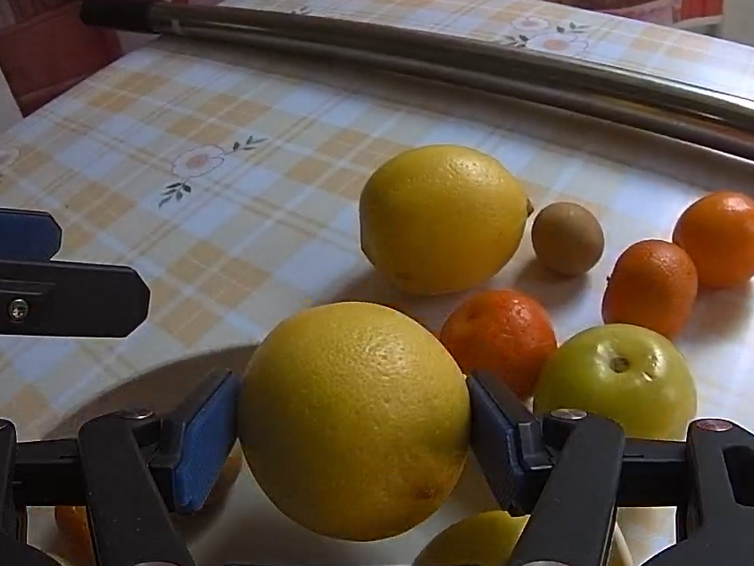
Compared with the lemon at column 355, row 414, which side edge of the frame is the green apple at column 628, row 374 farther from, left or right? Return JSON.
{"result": "left"}
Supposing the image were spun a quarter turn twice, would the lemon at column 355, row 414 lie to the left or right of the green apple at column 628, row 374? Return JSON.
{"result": "right"}
